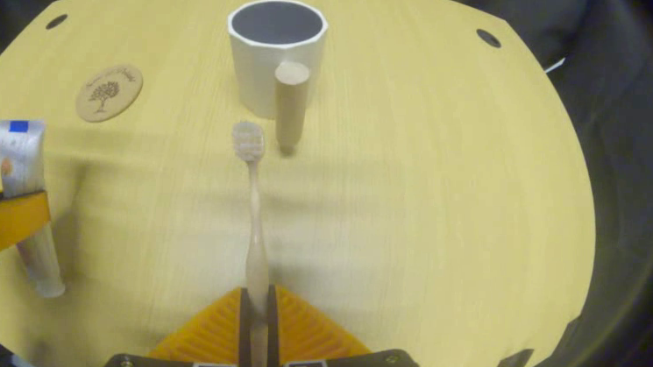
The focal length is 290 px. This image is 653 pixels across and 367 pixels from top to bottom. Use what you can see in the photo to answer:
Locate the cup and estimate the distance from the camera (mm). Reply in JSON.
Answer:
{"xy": [277, 53], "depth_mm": 180}

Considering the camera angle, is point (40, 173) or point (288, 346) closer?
point (288, 346)

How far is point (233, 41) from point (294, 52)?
49 millimetres

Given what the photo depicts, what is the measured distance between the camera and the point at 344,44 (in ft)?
1.060

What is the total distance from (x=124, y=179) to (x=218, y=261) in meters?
0.128

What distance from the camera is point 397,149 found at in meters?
0.274

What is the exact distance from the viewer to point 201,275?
0.203 m

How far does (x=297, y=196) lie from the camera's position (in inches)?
9.51

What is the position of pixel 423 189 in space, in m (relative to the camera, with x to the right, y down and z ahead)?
(0.095, 0.008, 0.262)

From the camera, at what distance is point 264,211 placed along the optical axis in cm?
23.1

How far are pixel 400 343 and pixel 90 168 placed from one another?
0.355 m

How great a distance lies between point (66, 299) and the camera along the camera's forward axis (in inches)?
6.31

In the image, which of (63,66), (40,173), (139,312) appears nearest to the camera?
(40,173)

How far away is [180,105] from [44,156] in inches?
7.37

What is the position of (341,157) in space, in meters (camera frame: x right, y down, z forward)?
(0.014, -0.027, 0.261)

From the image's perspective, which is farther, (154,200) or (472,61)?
(472,61)

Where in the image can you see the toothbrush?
[254, 210]

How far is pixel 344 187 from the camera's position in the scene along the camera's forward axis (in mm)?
251

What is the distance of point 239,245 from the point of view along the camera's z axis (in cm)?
21.9
